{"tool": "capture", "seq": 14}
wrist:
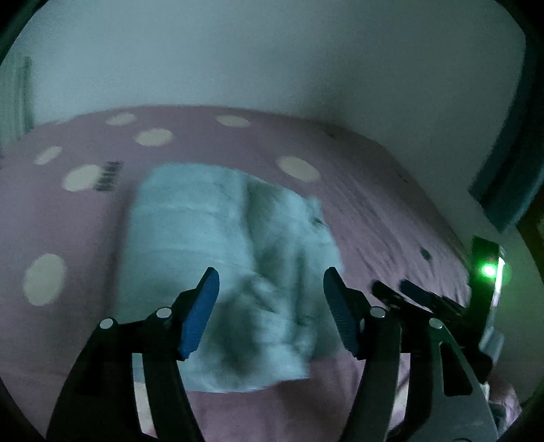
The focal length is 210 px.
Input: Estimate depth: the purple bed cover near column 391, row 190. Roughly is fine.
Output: 574 millimetres.
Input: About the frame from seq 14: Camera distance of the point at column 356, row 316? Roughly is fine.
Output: 73 millimetres.
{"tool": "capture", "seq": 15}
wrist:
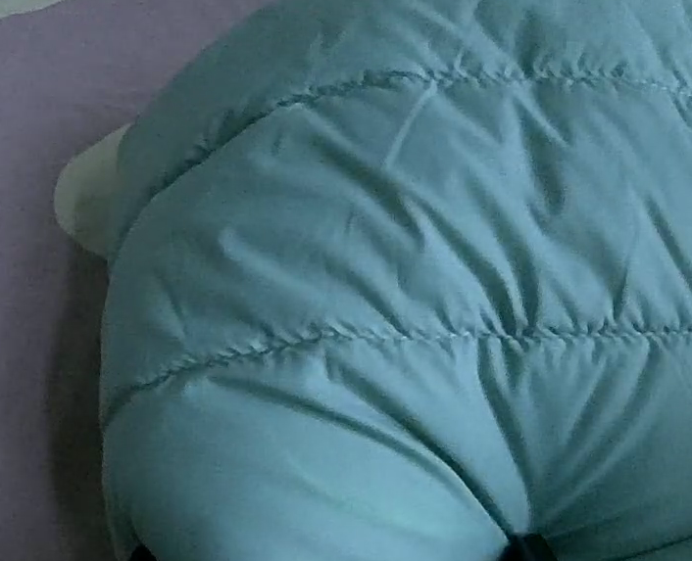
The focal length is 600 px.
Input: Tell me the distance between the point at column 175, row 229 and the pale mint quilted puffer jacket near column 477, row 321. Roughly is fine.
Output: 53 millimetres.
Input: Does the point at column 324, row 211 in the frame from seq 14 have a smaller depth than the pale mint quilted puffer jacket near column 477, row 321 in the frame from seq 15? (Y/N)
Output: N.
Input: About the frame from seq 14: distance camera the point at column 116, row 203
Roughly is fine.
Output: 285 millimetres.
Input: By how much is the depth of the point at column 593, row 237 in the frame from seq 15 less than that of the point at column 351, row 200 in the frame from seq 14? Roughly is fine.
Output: 372 millimetres.
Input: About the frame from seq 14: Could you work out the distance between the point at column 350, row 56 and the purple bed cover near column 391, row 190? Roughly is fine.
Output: 553 millimetres.
